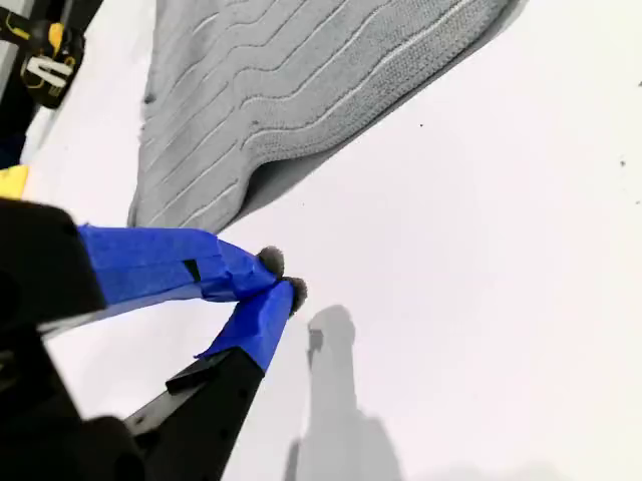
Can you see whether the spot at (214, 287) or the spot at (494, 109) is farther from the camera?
spot at (494, 109)

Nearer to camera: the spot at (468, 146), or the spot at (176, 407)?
spot at (176, 407)

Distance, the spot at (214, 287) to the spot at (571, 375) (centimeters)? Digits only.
8.5

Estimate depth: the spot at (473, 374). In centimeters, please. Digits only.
11.9

